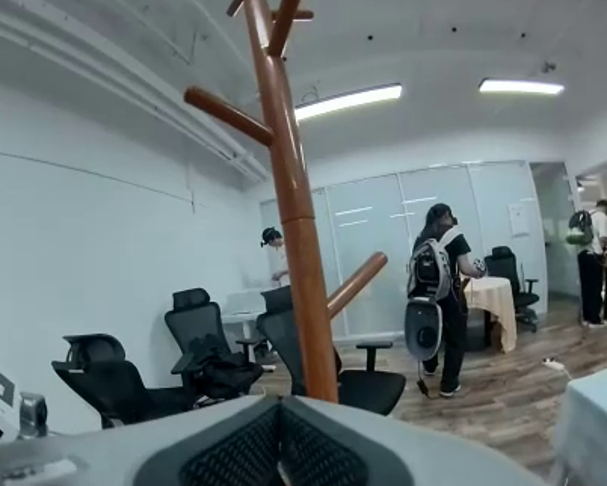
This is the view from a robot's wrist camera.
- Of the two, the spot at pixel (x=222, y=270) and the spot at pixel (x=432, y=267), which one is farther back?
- Probably the spot at pixel (x=222, y=270).
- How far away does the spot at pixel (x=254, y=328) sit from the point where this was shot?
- I'd say 2.42 meters.
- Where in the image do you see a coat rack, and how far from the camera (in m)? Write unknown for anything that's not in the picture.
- (x=292, y=180), 0.20 meters
